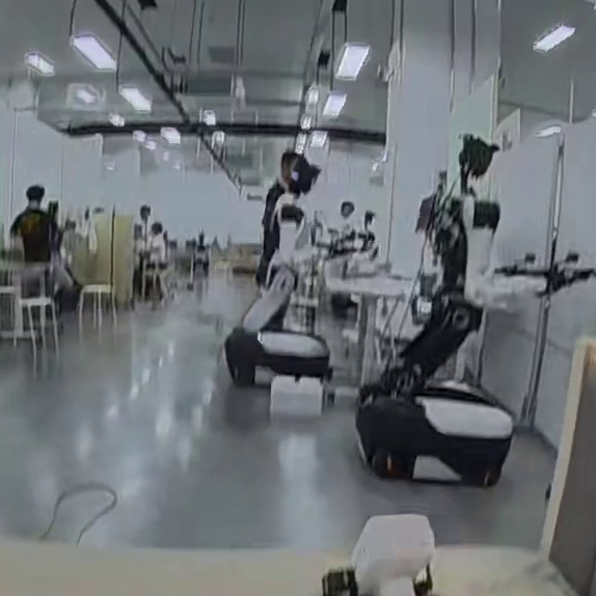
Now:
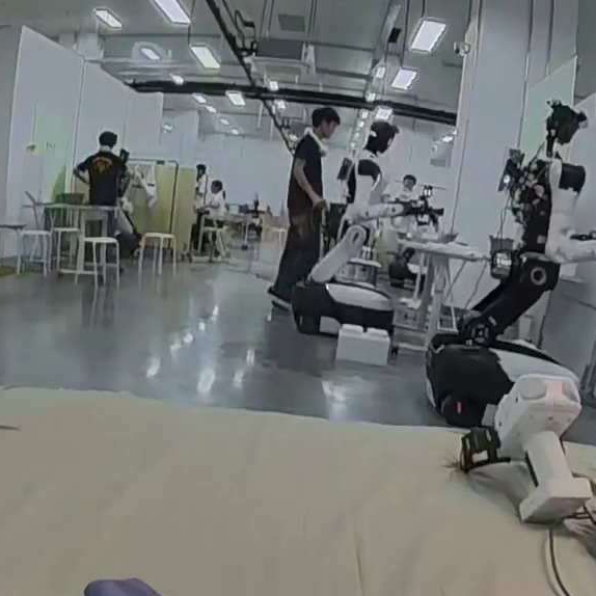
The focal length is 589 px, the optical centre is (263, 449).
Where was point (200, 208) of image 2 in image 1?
[143, 251]
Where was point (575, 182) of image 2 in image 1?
[490, 219]
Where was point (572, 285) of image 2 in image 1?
[505, 314]
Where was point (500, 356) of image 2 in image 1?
[427, 406]
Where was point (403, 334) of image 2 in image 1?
[340, 376]
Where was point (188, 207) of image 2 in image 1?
[128, 253]
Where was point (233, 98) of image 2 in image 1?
[168, 135]
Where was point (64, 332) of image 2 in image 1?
[10, 396]
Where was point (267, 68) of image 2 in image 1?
[199, 103]
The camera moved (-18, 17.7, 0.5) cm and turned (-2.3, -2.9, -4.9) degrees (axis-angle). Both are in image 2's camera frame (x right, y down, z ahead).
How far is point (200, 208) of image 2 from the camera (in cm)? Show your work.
Match in image 1: (143, 251)
Lens distortion: too large to triangulate
Depth: about 635.1 cm
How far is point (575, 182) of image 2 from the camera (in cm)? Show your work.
Match in image 1: (490, 219)
Lens distortion: too large to triangulate
Depth: about 202.7 cm
